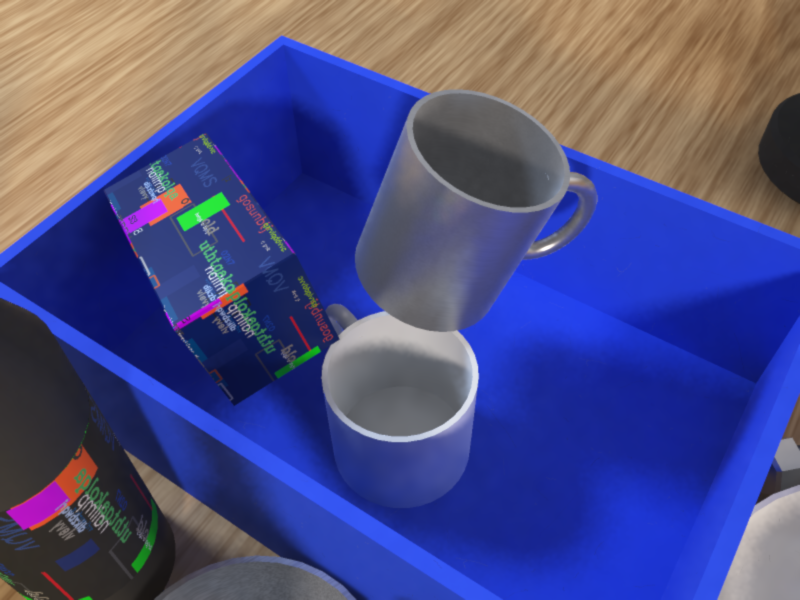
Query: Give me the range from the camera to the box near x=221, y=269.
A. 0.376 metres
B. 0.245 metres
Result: A. 0.376 metres
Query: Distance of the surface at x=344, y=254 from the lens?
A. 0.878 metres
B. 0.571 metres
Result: B. 0.571 metres
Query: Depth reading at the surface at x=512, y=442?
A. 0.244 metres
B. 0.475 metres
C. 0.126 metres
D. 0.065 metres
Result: B. 0.475 metres
